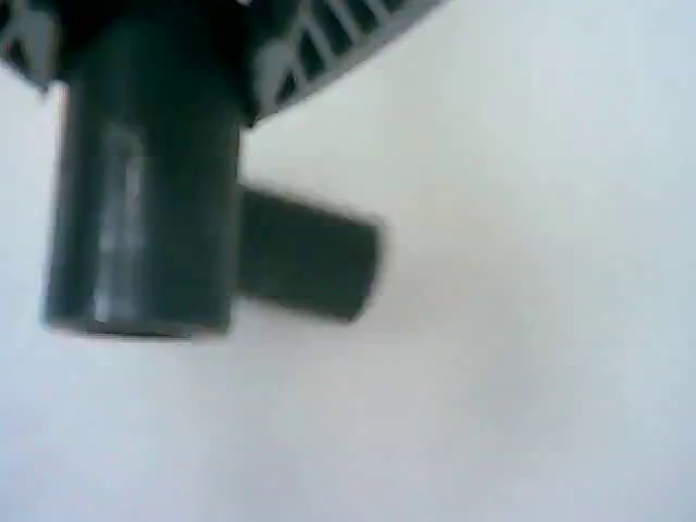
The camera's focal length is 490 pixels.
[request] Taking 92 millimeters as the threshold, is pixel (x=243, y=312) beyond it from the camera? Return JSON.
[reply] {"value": true}
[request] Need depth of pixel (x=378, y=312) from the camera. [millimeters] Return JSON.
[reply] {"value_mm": 212}
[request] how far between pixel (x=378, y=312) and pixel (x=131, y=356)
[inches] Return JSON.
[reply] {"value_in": 5.0}
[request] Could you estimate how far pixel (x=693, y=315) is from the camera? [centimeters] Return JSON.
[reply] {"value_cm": 18.3}
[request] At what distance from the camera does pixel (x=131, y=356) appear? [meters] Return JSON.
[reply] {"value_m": 0.246}
